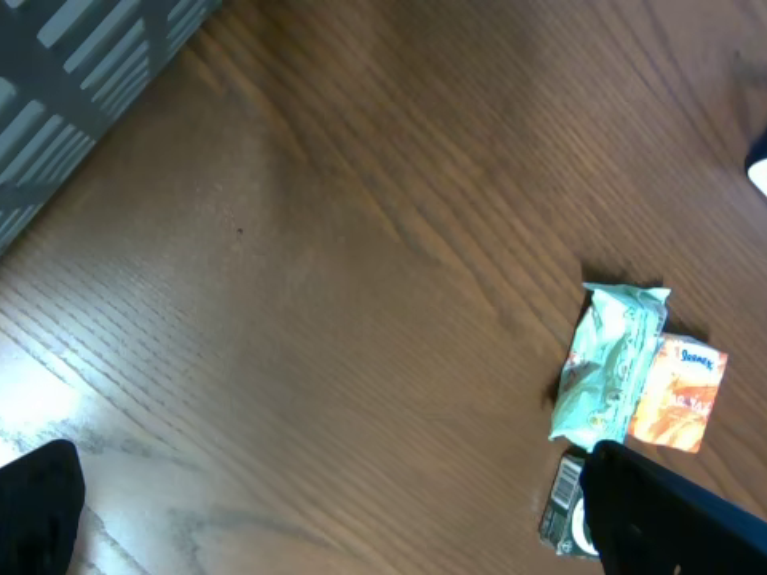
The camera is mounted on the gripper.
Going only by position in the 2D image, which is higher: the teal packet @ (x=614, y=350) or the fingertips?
the teal packet @ (x=614, y=350)
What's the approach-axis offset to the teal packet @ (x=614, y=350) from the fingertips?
21.0 centimeters
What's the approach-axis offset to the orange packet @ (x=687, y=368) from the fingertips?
21.9 centimeters
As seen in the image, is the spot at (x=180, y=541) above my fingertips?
no
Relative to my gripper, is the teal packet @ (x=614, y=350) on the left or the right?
right
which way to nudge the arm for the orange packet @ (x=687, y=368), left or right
right
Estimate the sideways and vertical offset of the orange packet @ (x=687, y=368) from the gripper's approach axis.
24.4 centimeters right, then 13.0 centimeters down
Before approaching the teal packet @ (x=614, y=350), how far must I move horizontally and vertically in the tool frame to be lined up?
18.4 centimeters right, then 10.9 centimeters down
